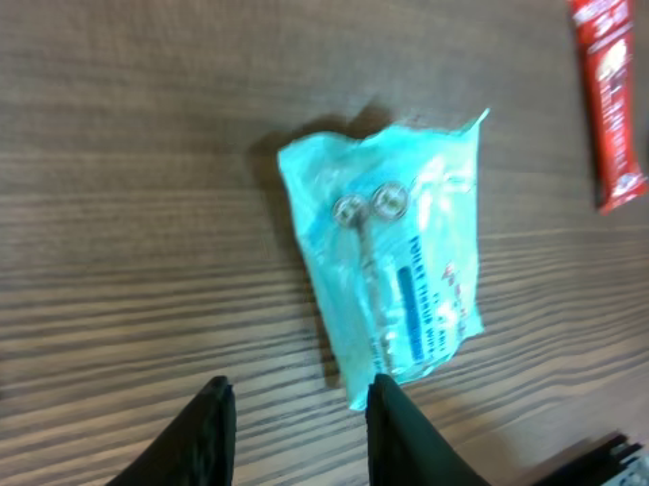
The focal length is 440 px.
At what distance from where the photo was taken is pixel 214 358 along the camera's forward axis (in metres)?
0.178

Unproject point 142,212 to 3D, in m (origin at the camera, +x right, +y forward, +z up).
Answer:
(-0.062, 0.146, 0.010)

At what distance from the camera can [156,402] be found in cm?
16.9

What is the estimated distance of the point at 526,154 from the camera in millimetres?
248

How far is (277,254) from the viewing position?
0.180 m

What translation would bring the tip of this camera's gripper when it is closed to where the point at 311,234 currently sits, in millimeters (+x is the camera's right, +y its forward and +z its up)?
(0, 79, 37)

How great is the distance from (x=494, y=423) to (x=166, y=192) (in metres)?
0.281

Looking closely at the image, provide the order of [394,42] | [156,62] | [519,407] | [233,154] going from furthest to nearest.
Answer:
[519,407] > [394,42] > [233,154] > [156,62]

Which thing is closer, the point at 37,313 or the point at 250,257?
the point at 37,313

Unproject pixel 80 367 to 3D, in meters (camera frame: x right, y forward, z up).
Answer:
(-0.086, 0.149, -0.044)

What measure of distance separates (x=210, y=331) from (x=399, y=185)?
9.3 centimetres

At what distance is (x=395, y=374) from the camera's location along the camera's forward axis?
194mm

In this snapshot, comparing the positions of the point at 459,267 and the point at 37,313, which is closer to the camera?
the point at 37,313

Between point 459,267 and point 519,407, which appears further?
point 519,407

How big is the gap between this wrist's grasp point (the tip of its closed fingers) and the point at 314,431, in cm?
14.0

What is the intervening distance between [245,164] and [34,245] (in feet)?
0.243

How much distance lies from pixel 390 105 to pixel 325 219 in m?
0.060

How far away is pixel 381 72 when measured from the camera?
0.182 m

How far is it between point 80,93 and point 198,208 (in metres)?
0.051

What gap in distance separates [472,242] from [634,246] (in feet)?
0.779

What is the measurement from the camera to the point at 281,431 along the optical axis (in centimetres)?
20.9

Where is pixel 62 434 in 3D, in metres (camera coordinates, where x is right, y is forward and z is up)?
(-0.094, 0.152, -0.069)

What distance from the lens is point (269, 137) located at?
0.164 metres

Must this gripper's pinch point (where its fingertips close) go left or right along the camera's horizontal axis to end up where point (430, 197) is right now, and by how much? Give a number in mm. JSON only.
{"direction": "right", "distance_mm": 46}

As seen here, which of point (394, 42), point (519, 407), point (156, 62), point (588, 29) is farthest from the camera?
point (519, 407)

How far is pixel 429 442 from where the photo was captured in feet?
0.216

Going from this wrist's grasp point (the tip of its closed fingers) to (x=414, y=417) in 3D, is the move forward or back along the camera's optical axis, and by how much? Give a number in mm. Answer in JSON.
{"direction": "back", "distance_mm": 21}
